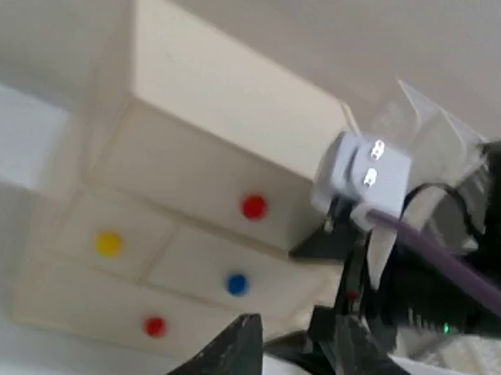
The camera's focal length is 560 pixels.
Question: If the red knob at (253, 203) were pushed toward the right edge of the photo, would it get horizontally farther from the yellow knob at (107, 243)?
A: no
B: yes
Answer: B

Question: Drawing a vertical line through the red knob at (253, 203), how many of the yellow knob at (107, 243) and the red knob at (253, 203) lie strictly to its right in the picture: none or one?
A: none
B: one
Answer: A

